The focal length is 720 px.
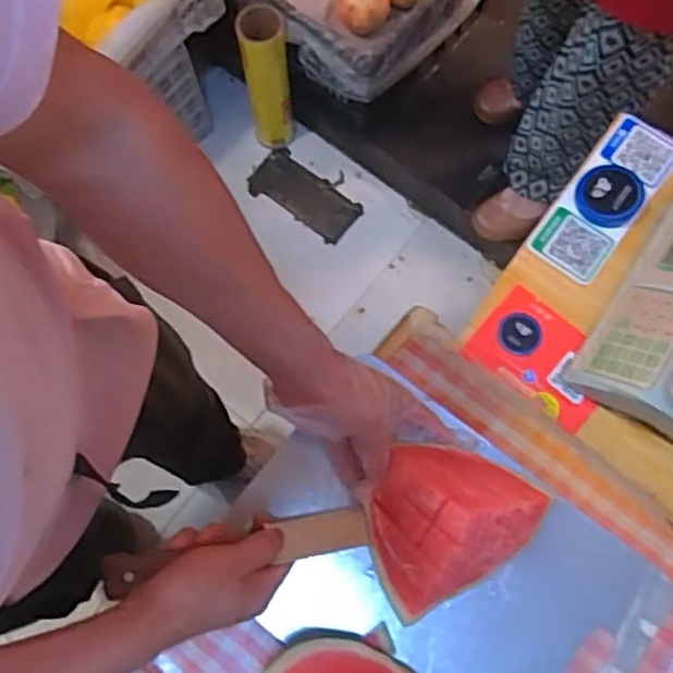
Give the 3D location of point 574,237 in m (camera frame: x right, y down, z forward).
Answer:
(0.283, -0.117, 0.856)

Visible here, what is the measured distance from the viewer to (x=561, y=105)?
112.6 cm

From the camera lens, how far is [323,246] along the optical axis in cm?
158.8

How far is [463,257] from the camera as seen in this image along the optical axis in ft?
5.156

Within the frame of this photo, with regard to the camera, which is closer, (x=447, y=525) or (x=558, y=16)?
(x=447, y=525)

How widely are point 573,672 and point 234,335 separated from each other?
387 mm

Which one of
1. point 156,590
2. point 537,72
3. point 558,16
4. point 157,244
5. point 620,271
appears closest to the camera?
point 157,244

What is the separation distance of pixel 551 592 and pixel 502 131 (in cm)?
113.7

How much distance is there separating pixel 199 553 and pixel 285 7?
3.569 ft

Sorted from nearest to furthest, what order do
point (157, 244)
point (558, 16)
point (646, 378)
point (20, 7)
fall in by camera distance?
point (20, 7), point (157, 244), point (646, 378), point (558, 16)

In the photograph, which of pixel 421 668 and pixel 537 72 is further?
pixel 537 72

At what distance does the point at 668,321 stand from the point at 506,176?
0.784 metres

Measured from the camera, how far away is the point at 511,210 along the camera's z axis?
1.457 meters

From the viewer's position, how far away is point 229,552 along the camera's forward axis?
51.3cm

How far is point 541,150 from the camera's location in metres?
1.283

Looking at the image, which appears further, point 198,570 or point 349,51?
point 349,51

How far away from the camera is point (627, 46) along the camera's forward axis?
936mm

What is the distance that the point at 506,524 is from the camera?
1.787ft

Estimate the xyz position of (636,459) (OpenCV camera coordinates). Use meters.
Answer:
(0.331, 0.135, 0.794)

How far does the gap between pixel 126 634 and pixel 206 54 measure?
1.438 metres

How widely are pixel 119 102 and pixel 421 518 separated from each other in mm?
352

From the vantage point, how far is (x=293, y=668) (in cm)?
50.2

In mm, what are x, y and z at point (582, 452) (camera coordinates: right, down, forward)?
(219, 103, 642)
